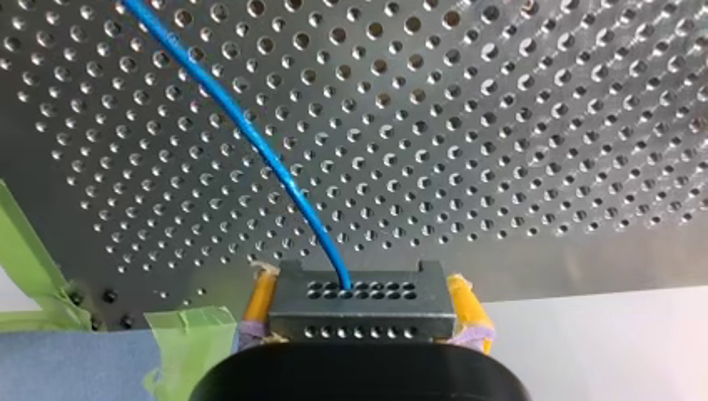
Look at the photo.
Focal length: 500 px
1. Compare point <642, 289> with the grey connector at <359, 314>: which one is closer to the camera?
the grey connector at <359, 314>
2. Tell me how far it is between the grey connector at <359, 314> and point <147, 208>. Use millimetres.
277 millimetres
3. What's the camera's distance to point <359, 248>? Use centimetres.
36.4 centimetres
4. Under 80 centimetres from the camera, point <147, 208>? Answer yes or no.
yes
